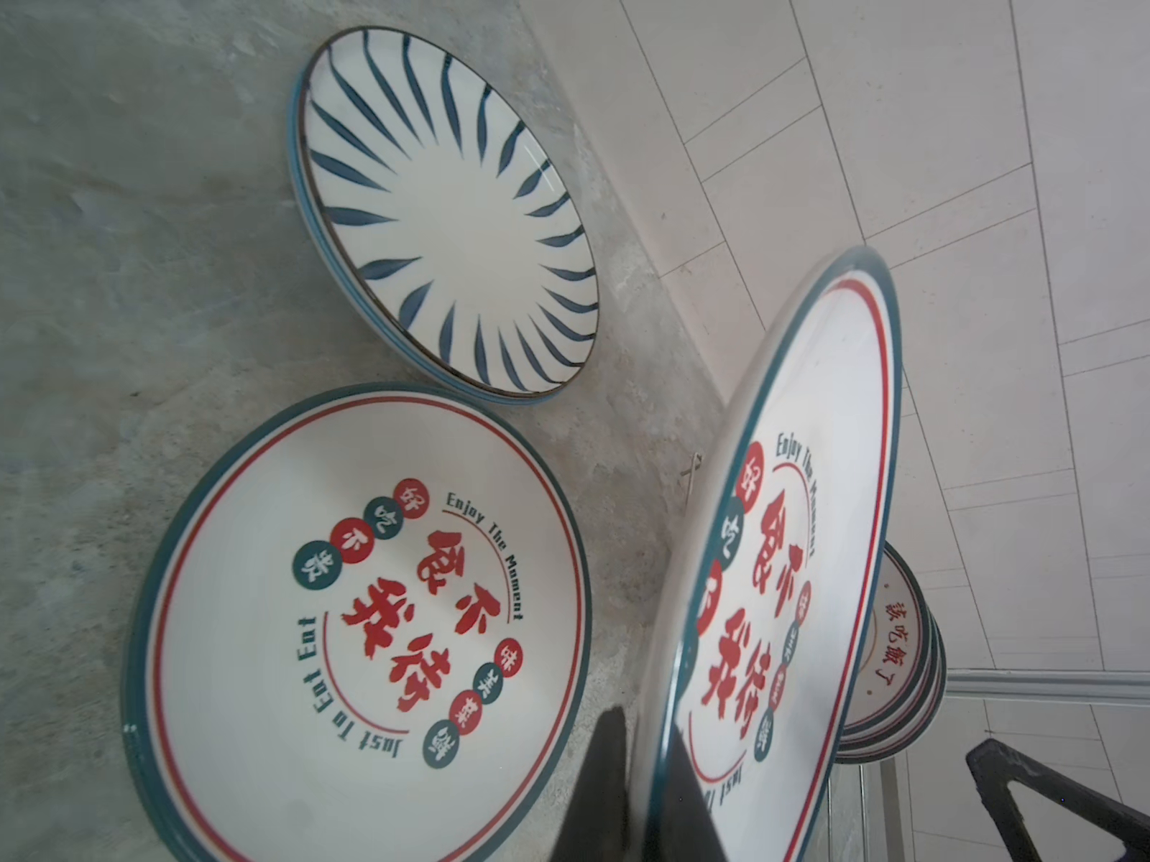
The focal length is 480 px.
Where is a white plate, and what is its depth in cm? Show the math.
Pixel: (339, 725)
Edges: (134, 622), (589, 622)
Apparent size = 589 - 134 = 455 px
Real size: about 19.2 cm
Distance from the camera = focal length * real size / apparent size = 480 * 19.2 / 455 = 20.3 cm
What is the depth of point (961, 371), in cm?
53.1
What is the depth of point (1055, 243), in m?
0.43
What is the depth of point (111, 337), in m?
0.17
